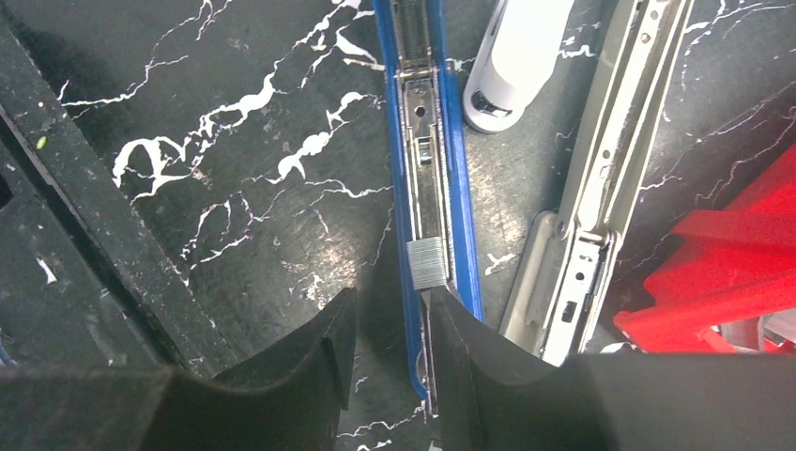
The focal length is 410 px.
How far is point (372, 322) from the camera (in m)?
0.194
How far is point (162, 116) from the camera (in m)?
0.189
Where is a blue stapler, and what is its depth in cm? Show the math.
Pixel: (423, 107)
Edges: (395, 207), (469, 200)
Span in the image = sqrt((469 - 395)**2 + (207 - 200)**2) = 74 px
Real span ~ 3.2 cm
Depth = focal length * real span / span in the image = 410 * 3.2 / 74 = 17.7 cm
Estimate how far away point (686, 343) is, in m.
0.148
